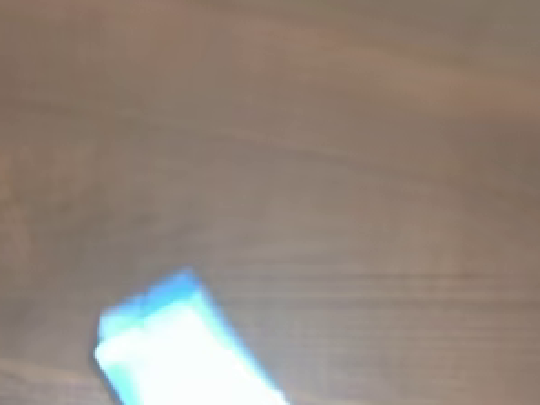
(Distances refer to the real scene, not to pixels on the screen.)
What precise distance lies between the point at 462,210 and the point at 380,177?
7.8 cm

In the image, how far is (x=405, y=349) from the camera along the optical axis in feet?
1.423

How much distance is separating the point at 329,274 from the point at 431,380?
0.105 metres

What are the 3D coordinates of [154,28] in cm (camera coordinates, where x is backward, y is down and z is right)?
(-54.9, -15.9, -10.7)

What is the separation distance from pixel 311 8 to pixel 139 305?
0.355 m

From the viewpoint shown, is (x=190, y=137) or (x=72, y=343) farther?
(x=190, y=137)

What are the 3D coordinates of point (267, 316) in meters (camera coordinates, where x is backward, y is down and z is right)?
(-0.415, 0.081, -0.003)

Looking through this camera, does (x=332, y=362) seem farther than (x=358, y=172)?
No

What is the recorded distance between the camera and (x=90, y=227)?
0.414 meters

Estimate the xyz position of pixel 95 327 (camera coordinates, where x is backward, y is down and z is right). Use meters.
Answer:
(-0.374, 0.081, -0.113)

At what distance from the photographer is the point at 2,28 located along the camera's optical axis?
0.496m

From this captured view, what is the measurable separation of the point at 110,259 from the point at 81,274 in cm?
2.3

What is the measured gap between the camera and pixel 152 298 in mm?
398

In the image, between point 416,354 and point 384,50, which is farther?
point 384,50

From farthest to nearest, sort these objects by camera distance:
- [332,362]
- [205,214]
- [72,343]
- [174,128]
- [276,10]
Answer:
1. [276,10]
2. [174,128]
3. [205,214]
4. [332,362]
5. [72,343]

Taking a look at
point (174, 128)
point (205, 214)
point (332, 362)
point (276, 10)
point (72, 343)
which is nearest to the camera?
point (72, 343)

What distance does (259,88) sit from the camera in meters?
0.543

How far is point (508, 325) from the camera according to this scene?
47.3 cm

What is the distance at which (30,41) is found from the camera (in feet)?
1.631

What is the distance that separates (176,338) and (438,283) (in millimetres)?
219

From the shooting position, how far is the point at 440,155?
0.560 meters

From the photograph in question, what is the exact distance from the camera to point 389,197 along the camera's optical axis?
1.682 feet

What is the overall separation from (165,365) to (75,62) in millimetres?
274
